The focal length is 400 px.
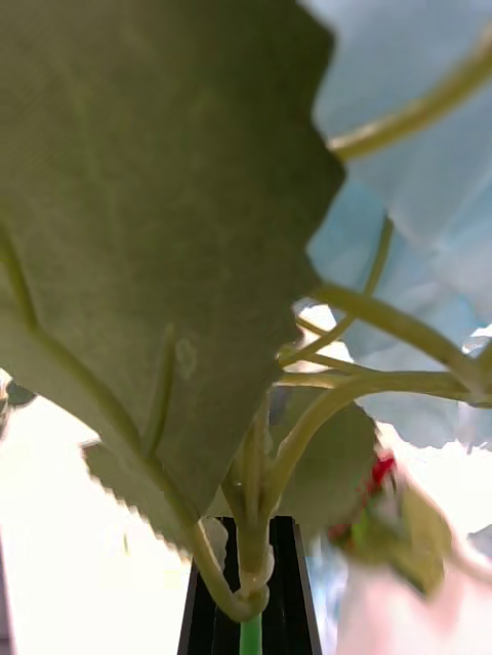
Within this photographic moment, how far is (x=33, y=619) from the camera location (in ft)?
1.615

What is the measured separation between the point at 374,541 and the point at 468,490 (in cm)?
8.8

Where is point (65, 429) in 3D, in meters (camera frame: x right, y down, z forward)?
(-0.278, 0.159, 0.633)

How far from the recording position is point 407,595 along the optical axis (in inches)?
12.29

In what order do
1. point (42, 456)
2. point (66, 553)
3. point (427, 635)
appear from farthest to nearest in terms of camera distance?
1. point (42, 456)
2. point (66, 553)
3. point (427, 635)

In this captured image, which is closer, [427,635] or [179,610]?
[427,635]

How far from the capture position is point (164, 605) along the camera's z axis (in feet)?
1.350

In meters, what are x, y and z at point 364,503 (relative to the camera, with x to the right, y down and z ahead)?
(0.109, 0.154, 0.353)

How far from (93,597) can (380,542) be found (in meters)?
0.341

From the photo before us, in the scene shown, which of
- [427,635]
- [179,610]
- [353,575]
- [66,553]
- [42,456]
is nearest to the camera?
[427,635]

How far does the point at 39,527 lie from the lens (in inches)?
22.09

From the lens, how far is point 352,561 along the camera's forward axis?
0.342 meters

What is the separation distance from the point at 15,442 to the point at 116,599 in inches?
14.27

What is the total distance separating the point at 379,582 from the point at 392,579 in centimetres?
1.0

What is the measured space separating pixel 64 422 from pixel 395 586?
1.715ft

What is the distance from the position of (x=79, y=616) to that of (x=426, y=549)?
0.397 m

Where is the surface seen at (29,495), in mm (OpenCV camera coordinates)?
(-320, 253, 603)

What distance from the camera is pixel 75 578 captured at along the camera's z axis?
1.598 ft

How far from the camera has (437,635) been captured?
0.293 m

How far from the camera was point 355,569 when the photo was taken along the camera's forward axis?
1.111ft

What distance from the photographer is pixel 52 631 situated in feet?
1.536

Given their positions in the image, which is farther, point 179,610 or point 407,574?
point 179,610

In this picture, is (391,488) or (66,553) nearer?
(391,488)
